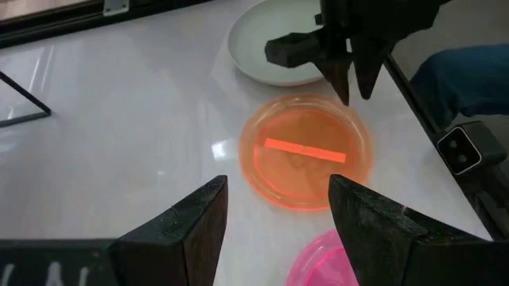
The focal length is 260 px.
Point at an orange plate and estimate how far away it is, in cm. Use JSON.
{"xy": [306, 139], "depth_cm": 33.2}
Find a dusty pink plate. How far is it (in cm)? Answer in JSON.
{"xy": [322, 267], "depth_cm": 26.0}
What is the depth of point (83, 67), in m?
0.460
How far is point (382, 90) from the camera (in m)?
0.360
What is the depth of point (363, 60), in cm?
27.3
